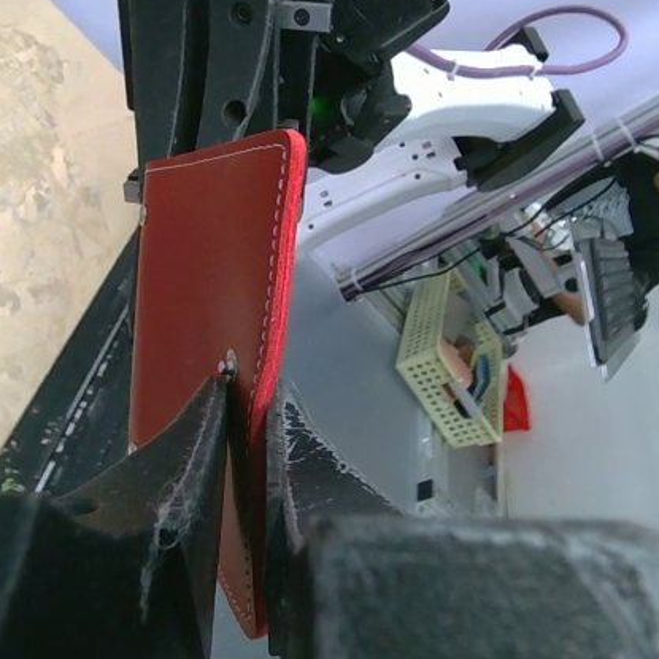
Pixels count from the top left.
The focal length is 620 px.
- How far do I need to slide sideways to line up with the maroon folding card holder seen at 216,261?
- left 0.3 in
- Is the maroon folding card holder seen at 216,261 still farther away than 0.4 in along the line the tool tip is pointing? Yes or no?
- yes
